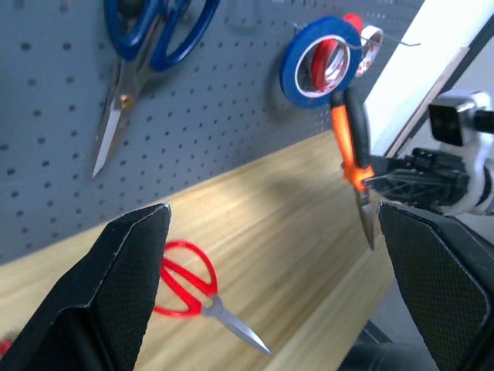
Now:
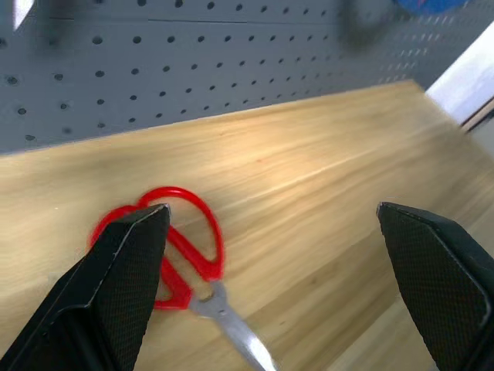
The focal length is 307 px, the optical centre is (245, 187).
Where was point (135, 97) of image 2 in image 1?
[142, 187]
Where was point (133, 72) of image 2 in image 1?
[142, 173]
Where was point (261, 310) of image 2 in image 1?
[245, 309]
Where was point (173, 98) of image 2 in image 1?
[165, 182]
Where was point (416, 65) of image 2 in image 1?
[329, 120]
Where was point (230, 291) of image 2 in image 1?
[224, 300]
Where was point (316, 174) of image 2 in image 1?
[268, 214]
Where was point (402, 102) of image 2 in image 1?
[324, 149]
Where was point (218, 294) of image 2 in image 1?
[217, 303]
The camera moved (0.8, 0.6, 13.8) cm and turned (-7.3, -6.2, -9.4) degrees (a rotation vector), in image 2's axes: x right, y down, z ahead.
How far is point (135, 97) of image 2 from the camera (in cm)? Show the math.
Match in image 1: (142, 187)
Lens distortion: small
Without the rotation = (142, 187) rotated by (7.3, 6.2, 9.4) degrees = (181, 134)
Shift in x = 181 - 135 = 46 px
Pixels from centre = 181 - 245 = -64 px
Depth = (focal length * move right - pixels from centre * move ahead) / shift = (307 * 0.8 - (-64) * 13.8) / 46 = (245.6 - (-883.2)) / 46 = 1128.8 / 46 = 24.5 cm
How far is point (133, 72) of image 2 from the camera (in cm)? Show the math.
Match in image 1: (142, 173)
Lens distortion: small
Without the rotation = (142, 173) rotated by (7.3, 6.2, 9.4) degrees = (183, 121)
Shift in x = 183 - 133 = 50 px
Pixels from centre = 183 - 245 = -62 px
Depth = (focal length * move right - pixels from centre * move ahead) / shift = (307 * 0.8 - (-62) * 13.8) / 50 = (245.6 - (-855.6)) / 50 = 1101.2 / 50 = 22.0 cm
